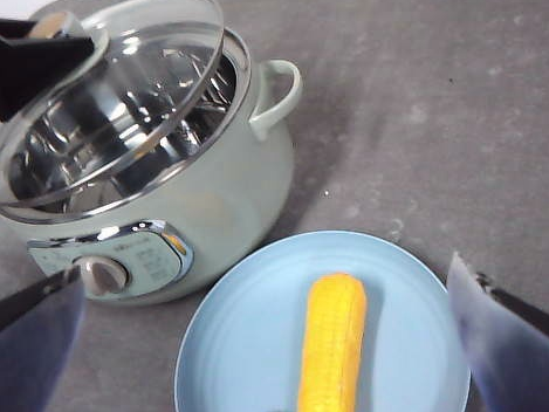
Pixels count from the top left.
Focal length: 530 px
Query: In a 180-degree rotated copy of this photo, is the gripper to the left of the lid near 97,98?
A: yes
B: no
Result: A
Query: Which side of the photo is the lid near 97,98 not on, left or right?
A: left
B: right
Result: B
